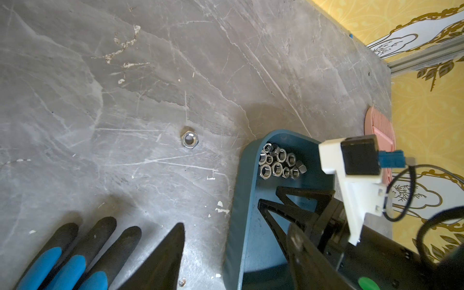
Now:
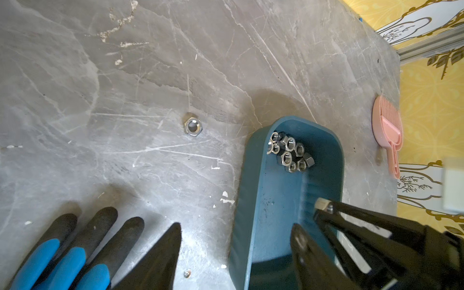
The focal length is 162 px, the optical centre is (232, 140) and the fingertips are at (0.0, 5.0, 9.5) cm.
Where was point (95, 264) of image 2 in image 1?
[94, 271]
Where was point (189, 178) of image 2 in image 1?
[185, 188]
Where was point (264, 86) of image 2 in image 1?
[257, 100]
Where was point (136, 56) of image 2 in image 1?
[137, 76]
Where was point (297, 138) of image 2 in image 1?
[289, 148]
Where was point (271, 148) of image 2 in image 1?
[265, 159]
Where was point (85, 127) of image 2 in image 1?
[89, 142]
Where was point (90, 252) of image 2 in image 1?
[89, 260]
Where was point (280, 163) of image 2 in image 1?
[272, 173]
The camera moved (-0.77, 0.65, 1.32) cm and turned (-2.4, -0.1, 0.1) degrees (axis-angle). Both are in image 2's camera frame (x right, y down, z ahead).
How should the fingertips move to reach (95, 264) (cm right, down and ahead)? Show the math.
Same point in image 1: (94, 271)
Lens distortion: small
Without the rotation = (94, 271) rotated by (2.4, 0.1, -0.1) degrees = (99, 260)
Shift in x = 99 − 95 = 4 px, too small to triangulate
Depth by eye ≈ 13.1 cm
Right of the camera ≈ -11.2 cm
Down from the camera ≈ 9.4 cm
From the fingertips = (right, down, depth) − fingertips = (-11.2, 9.4, 13.1) − (0.0, 5.0, 9.5) = (-11.2, 4.4, 3.6) cm
Between the fingers? no
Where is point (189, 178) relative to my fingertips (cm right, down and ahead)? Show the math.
Same point in image 1: (185, 188)
Lens distortion: small
Without the rotation = (185, 188) rotated by (2.4, 0.1, -0.1) degrees = (186, 181)
Shift in x = 186 − 189 = -3 px, too small to triangulate
Depth by eye ≈ 21.2 cm
Right of the camera ≈ -5.7 cm
Down from the camera ≈ 4.6 cm
From the fingertips = (right, down, depth) − fingertips = (-5.7, 4.6, 21.2) − (0.0, 5.0, 9.5) = (-5.7, -0.4, 11.7) cm
Between the fingers? no
